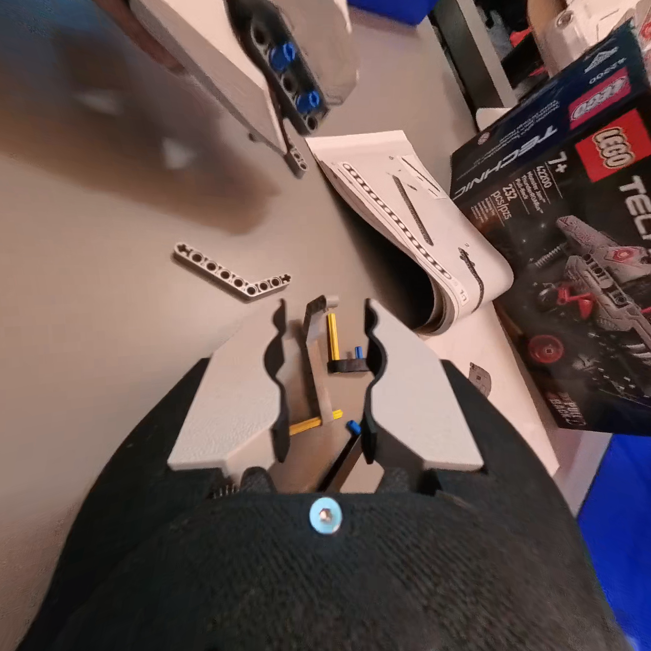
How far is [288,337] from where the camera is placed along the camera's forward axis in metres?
0.168

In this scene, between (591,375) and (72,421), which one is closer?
(72,421)

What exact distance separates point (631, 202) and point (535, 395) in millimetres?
191

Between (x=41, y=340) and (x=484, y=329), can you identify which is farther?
(x=484, y=329)

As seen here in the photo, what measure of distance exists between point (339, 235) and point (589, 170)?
0.179m

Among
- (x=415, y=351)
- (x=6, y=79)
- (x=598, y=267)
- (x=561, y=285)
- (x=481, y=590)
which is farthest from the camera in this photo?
(x=561, y=285)

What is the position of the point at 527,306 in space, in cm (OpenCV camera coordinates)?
(19.4, -1.9, 26.2)

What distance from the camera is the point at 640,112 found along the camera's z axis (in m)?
0.165

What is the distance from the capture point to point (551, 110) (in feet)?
0.704

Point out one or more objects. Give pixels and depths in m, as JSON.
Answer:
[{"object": "long black beam", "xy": [347, 454], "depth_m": 0.171}, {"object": "grey bent liftarm", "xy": [230, 276], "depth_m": 0.150}, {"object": "yellow axle", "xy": [331, 334], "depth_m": 0.178}, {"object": "dark grey beam", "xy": [312, 352], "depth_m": 0.167}]

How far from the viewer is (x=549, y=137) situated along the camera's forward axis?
205mm

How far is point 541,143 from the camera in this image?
0.210 meters

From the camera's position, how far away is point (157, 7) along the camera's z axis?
0.280ft

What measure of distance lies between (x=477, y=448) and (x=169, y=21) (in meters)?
0.156

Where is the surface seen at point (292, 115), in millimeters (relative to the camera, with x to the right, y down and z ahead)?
(-14, -89, 116)

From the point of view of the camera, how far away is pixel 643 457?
312mm

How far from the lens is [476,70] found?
0.389 meters

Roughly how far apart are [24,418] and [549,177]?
33.8 centimetres
